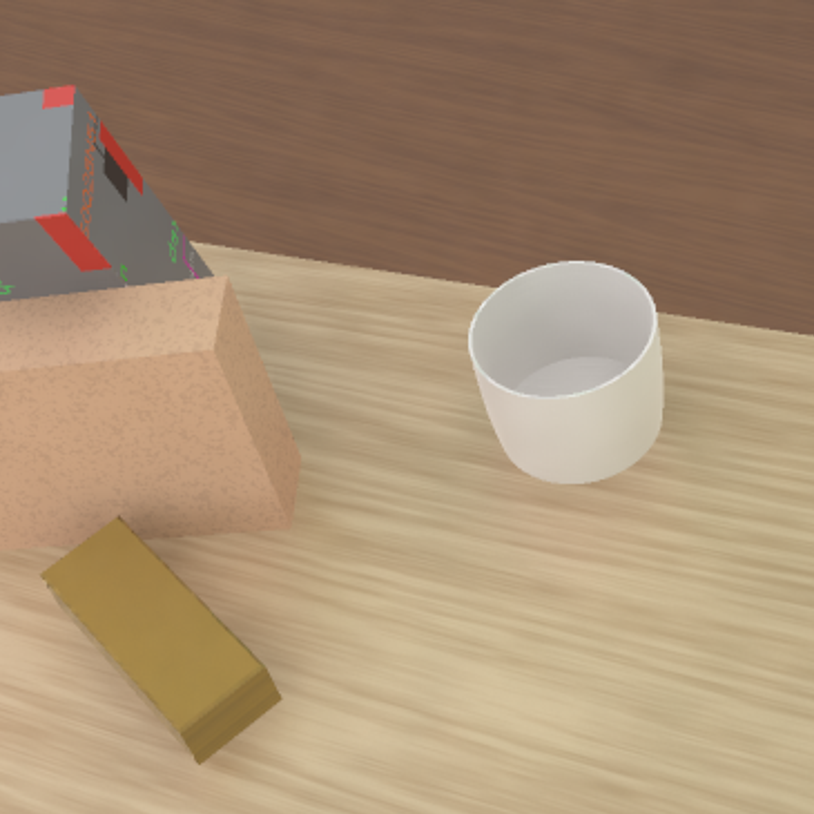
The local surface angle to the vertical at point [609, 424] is 2°.
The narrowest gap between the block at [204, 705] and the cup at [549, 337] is 11 centimetres.
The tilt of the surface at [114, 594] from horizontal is 0°.
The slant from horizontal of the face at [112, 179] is 90°.
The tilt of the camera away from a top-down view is 43°.
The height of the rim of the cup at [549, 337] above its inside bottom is 4 centimetres.
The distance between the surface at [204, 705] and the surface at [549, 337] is 17 centimetres.
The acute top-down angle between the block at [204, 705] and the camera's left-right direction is 51°.
